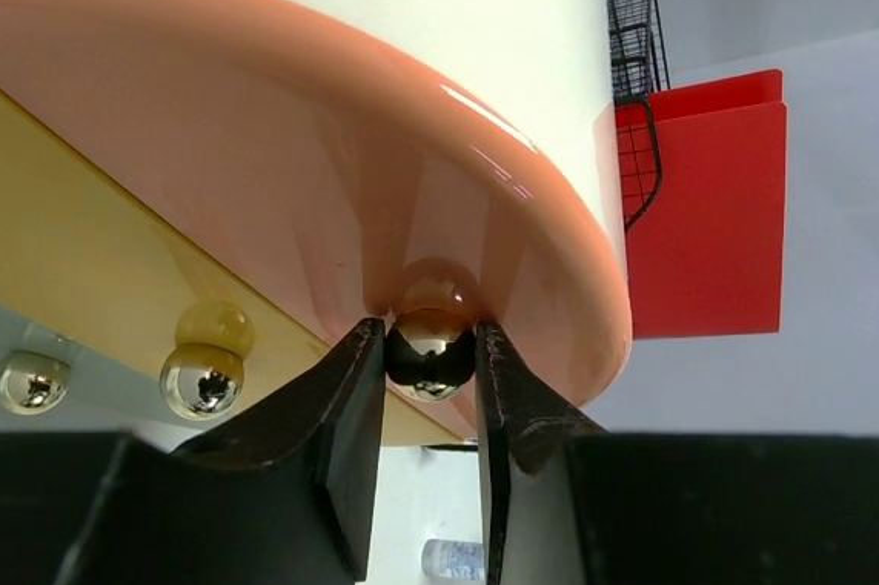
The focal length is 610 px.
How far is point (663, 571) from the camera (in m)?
0.03
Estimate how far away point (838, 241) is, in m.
0.82
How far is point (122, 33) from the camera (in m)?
0.08
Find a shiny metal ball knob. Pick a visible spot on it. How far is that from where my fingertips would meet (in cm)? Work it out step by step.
Where the fingertips would meet: pixel (430, 334), depth ≈ 14.9 cm
Shiny metal ball knob: pixel (28, 380), depth ≈ 20.0 cm
Forward = object depth − fingertip depth = 20.0 − 14.9 = 5.1 cm
Right of the fingertips ≈ -13.7 cm
Down from the fingertips ≈ 2.1 cm
Total distance = √(forward² + right² + down²) = √(5.1² + (-13.7)² + 2.1²) = 14.8 cm
